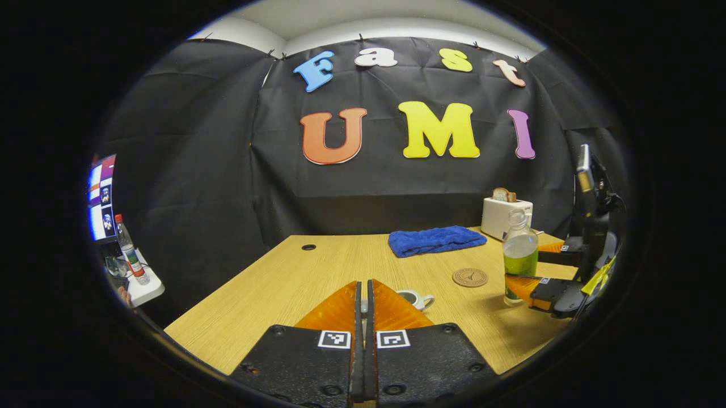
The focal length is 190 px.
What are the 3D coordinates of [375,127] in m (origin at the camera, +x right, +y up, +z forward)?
(0.060, 0.381, 0.694)

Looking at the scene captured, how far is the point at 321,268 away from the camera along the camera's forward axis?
458 millimetres

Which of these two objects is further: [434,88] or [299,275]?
[434,88]

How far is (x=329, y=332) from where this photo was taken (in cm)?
6.6

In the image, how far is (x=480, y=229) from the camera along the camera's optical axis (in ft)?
2.13

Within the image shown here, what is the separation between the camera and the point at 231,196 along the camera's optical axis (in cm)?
63.7

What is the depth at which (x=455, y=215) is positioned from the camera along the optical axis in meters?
0.69

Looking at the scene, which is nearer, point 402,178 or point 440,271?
point 440,271

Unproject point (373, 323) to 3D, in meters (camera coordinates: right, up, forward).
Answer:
(0.007, -0.075, 0.083)

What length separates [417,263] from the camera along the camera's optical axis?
1.487 feet

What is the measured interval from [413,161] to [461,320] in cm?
63.8

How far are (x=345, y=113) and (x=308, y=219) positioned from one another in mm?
557

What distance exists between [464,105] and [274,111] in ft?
3.00

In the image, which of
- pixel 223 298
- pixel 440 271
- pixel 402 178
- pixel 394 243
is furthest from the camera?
pixel 402 178

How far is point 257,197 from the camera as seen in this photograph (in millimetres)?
749

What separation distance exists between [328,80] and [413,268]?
3.255 feet

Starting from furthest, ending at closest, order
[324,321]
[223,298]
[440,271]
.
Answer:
[440,271] → [223,298] → [324,321]

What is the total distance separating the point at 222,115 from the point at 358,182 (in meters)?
0.73

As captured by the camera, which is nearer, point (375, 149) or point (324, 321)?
point (324, 321)

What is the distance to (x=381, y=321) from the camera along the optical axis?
8.5 cm

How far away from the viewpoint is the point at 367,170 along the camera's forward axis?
706 mm

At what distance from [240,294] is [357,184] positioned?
0.59m

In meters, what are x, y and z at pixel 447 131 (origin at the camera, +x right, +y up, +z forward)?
(0.366, 0.366, 0.646)
